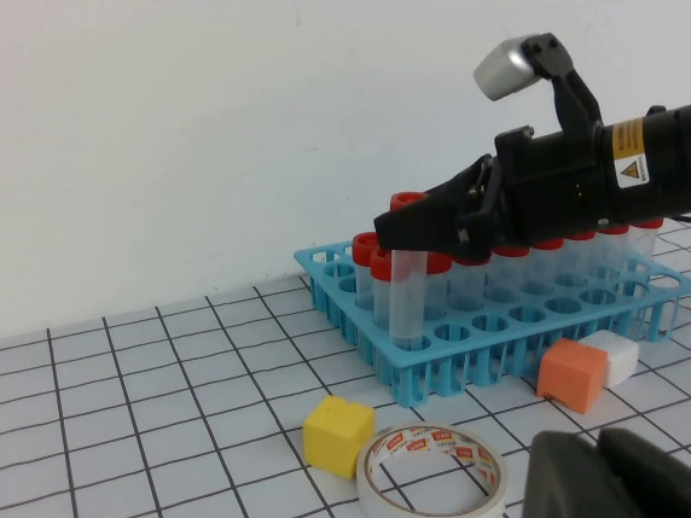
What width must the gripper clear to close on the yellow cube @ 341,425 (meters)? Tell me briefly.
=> Somewhere near 0.039 metres.
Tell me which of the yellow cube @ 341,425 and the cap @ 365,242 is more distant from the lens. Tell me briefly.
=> It's the cap.
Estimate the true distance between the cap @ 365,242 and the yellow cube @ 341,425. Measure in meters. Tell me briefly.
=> Roughly 0.158 metres in a straight line.
